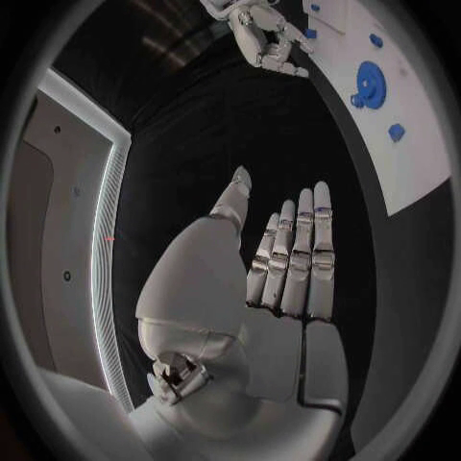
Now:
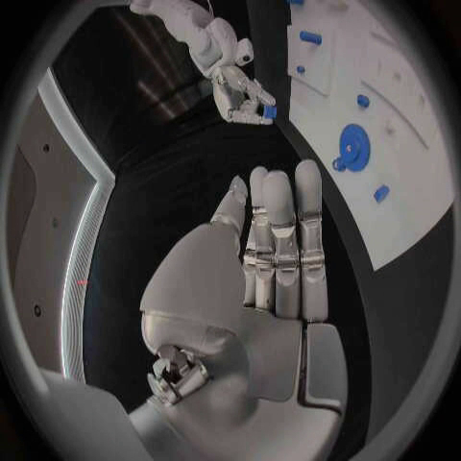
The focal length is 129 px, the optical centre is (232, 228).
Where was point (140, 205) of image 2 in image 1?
[158, 156]
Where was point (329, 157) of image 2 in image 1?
[347, 93]
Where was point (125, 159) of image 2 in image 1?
[138, 116]
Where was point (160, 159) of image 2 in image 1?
[175, 109]
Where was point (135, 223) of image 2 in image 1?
[155, 173]
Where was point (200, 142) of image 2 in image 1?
[215, 87]
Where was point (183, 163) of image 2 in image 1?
[199, 109]
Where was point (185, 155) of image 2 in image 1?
[200, 101]
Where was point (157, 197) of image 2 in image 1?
[174, 145]
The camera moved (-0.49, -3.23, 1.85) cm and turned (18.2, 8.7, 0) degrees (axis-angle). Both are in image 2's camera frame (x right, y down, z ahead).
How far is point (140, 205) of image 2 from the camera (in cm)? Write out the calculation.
In image 1: (158, 156)
Lens distortion: too large to triangulate
Depth ≈ 78.6 cm
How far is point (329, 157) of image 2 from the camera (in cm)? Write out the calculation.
In image 1: (347, 93)
Lens distortion: too large to triangulate
Depth ≈ 20.5 cm
